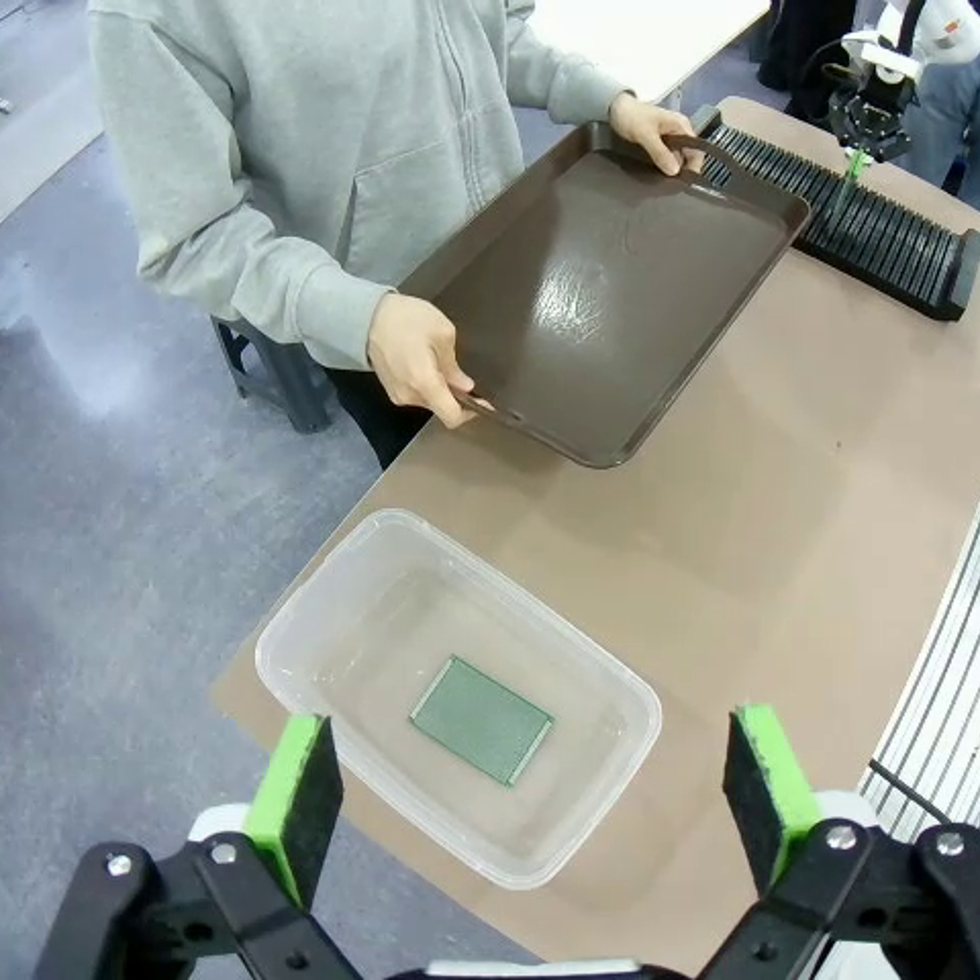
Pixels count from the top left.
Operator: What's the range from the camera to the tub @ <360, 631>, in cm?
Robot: 72.1 centimetres.
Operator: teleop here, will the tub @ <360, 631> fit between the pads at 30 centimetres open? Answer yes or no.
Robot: Yes.
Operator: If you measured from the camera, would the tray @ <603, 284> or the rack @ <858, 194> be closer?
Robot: The nearer one is the tray.
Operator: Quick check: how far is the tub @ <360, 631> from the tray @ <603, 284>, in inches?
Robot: 16.5 inches or so.
